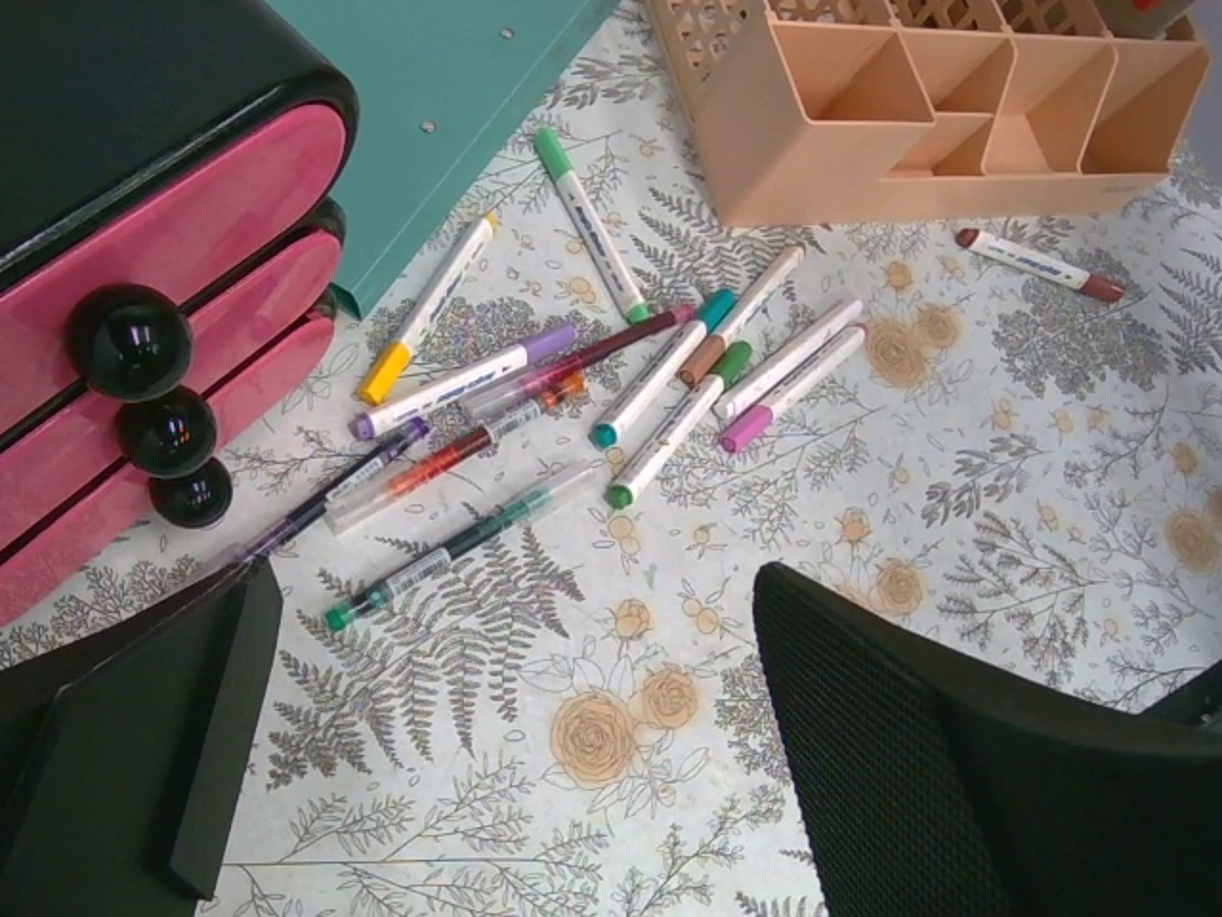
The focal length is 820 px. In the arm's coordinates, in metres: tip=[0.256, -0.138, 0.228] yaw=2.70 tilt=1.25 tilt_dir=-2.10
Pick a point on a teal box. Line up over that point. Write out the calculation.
Teal box: pixel (449, 62)
Spot straight below the gripper: (382, 688)
Offset right in the image: about 0.012 m
Offset up in the image: about 0.329 m
Image right, in the arm's axes = (cos(yaw), sin(yaw)) = (cos(2.70), sin(2.70)) = (-0.904, 0.427)
Image up, in the arm's axes = (-sin(yaw), cos(yaw)) = (-0.427, -0.904)
Move = offset right * image right + offset up * image up = 0.012 * (-0.904, 0.427) + 0.329 * (-0.427, -0.904) = (-0.151, -0.292) m
New position = tip + move = (0.256, -0.138) + (-0.151, -0.292) = (0.105, -0.430) m
Length of the move = sqrt((-0.151)^2 + (-0.292)^2) = 0.329 m
Already lined up (within 0.02 m)? 0.329 >= 0.02, so no
